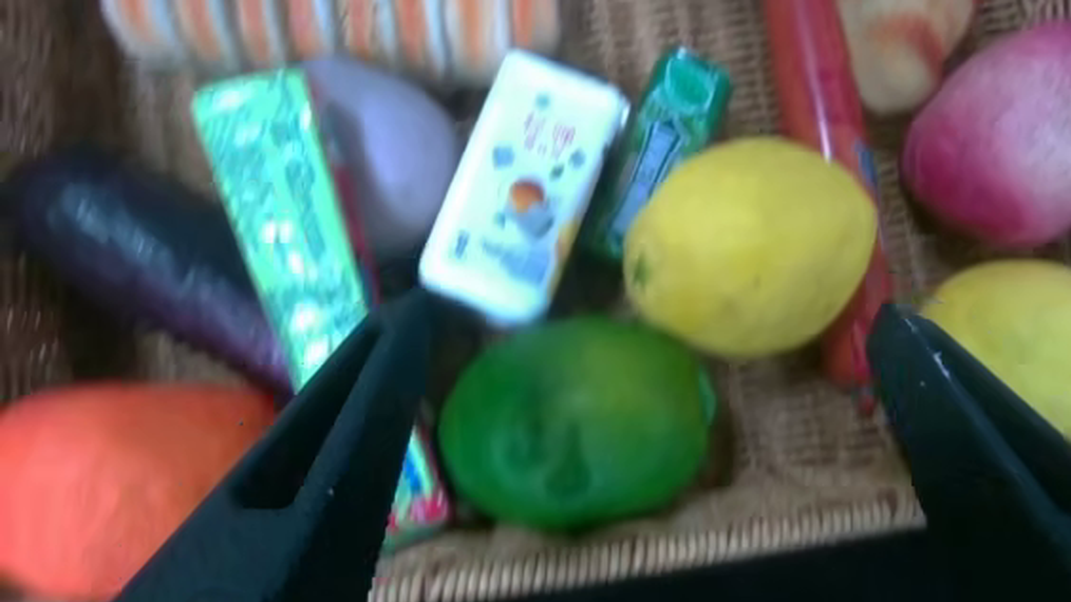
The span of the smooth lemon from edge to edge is 66 mm.
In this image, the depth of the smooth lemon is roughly 168 mm.
